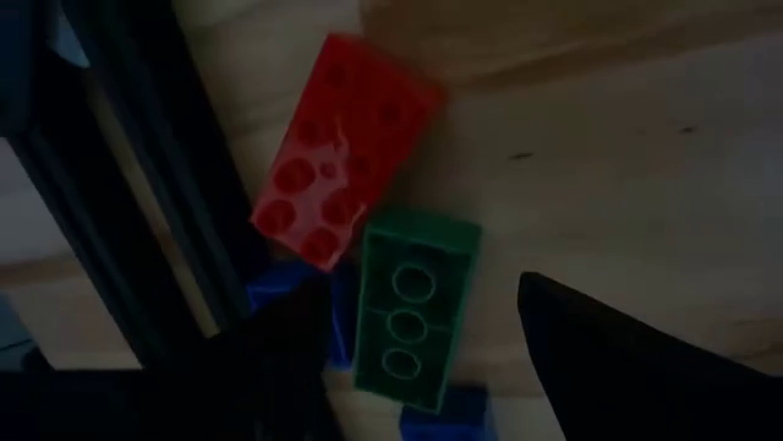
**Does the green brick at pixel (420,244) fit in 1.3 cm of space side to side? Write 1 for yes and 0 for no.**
0

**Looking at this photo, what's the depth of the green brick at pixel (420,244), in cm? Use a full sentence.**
Seen from the camera, the green brick at pixel (420,244) lies at a depth of 11.4 cm.

